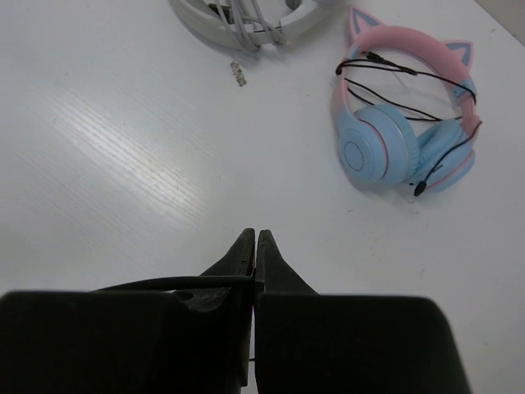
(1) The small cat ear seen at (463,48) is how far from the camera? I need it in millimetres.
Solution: About 402 mm.
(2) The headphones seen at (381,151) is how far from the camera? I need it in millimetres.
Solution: About 313 mm.
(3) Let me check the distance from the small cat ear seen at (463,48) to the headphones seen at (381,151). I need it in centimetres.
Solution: About 21.6 cm.
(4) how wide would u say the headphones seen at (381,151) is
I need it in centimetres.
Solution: About 17.4 cm.
